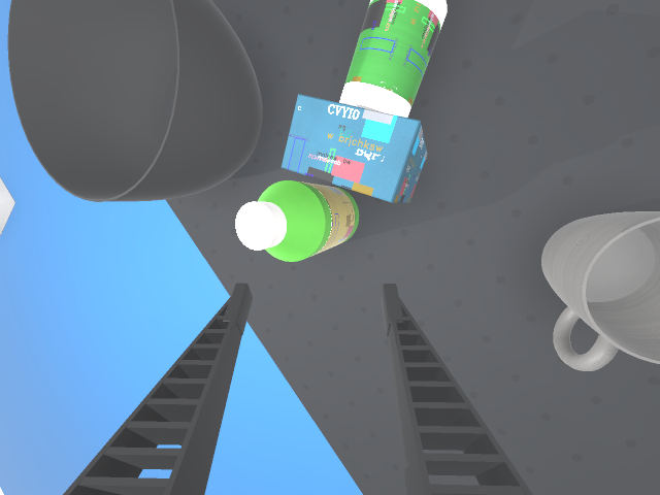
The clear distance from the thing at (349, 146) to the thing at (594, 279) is 10.9 centimeters.
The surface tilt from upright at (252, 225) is 90 deg.
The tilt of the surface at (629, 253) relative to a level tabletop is 0 deg.
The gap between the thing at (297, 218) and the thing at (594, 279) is 15.4 centimeters.
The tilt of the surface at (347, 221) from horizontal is 90 deg.
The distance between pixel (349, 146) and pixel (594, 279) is 22.2 centimeters.
